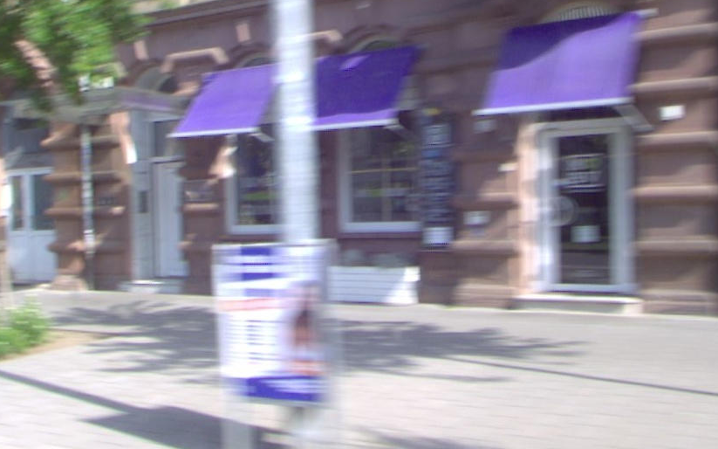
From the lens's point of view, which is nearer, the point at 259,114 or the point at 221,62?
the point at 259,114

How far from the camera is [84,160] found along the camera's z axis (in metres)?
15.3

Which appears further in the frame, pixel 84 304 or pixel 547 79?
pixel 84 304

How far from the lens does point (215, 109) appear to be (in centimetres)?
1329

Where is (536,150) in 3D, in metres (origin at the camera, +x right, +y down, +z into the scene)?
(2.41, -0.96, 11.73)

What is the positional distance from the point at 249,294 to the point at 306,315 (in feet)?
1.35

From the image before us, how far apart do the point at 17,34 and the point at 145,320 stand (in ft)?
12.3

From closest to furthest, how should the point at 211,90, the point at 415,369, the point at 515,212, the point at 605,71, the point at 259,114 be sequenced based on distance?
the point at 415,369 < the point at 605,71 < the point at 515,212 < the point at 259,114 < the point at 211,90

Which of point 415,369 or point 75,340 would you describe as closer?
point 415,369

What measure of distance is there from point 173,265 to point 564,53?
8351mm

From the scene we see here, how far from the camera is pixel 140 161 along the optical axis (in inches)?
613

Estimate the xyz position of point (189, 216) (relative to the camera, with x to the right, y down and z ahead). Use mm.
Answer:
(-2843, -124, 14303)

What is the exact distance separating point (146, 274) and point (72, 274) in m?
1.31

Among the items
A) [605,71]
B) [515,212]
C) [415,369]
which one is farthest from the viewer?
[515,212]

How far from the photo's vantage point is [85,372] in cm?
788

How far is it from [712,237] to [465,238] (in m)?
3.06

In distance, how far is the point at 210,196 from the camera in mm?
14037

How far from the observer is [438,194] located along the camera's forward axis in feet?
39.1

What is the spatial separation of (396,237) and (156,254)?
538 centimetres

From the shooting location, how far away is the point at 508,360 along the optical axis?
7944mm

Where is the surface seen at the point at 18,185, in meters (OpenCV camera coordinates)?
(-6.72, -0.73, 16.78)

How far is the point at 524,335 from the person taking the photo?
9.15m

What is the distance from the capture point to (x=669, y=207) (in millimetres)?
10280
